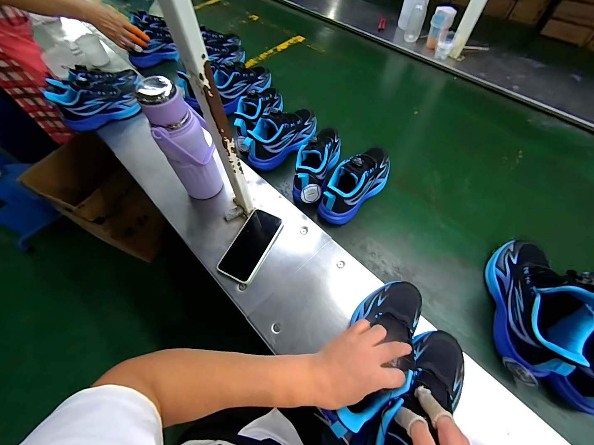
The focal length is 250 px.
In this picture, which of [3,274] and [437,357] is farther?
[3,274]

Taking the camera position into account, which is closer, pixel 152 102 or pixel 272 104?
pixel 152 102

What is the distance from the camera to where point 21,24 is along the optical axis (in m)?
0.84

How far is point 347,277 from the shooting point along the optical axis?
500 mm

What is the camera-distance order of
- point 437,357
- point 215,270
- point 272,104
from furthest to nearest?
point 272,104
point 215,270
point 437,357

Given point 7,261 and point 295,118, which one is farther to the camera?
point 7,261

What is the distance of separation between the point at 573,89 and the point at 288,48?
0.94 metres

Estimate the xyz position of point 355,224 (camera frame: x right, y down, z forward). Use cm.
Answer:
(13.4, 0.4, 57.6)

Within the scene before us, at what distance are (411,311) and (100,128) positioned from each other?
961 millimetres

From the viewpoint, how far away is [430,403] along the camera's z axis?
0.30 m

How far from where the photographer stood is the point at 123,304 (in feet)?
4.17

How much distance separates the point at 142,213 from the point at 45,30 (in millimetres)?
963

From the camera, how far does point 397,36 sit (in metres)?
1.04

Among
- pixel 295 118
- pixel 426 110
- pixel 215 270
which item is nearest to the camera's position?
pixel 215 270

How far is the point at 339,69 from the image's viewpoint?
36.18 inches

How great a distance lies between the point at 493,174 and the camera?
2.119 ft

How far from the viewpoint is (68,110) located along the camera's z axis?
68.5cm

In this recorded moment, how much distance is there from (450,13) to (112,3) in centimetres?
175.4

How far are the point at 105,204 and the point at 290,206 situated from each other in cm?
81.3

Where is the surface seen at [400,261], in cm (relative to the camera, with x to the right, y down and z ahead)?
(22.0, 8.3, 53.1)

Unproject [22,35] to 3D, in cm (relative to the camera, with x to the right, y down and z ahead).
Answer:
(-93.5, -63.8, 85.0)

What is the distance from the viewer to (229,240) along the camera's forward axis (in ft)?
1.84

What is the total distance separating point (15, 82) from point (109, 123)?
0.51 metres
